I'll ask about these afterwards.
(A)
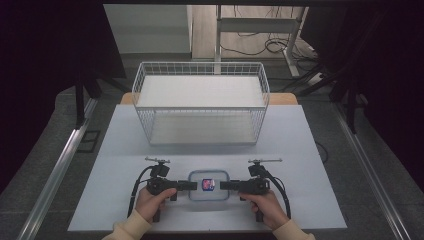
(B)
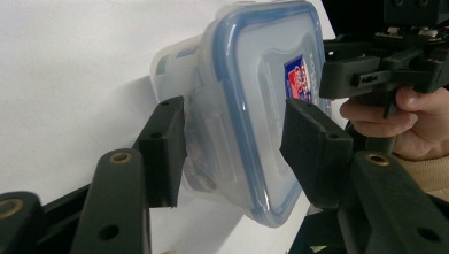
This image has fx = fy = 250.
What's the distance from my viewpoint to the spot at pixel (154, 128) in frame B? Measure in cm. 8 centimeters
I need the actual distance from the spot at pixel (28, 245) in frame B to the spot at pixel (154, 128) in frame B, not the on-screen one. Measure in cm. 4 centimeters
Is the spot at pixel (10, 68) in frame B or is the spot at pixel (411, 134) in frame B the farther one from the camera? The spot at pixel (411, 134) in frame B
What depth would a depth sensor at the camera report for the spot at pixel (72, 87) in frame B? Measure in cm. 10 centimeters
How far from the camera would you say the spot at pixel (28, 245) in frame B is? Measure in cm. 5 centimeters
